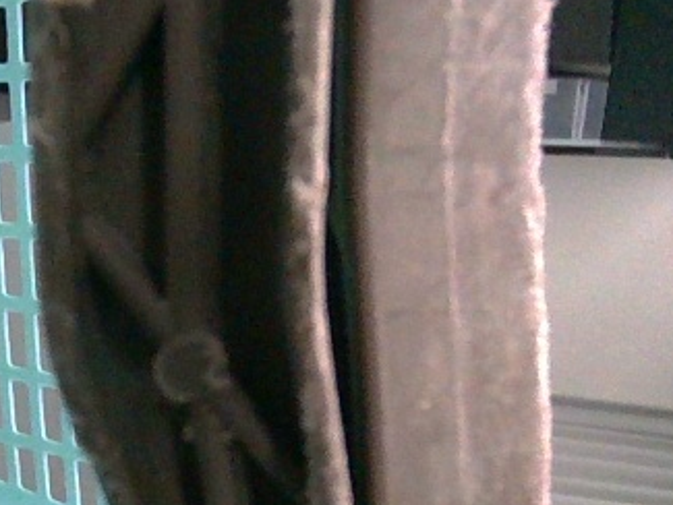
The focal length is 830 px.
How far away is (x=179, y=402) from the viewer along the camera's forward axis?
0.075m

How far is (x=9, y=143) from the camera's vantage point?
0.282m

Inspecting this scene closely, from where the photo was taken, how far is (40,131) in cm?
7.5

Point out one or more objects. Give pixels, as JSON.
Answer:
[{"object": "brown ribbed handle", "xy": [187, 365]}]

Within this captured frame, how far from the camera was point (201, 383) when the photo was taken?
2.91 inches
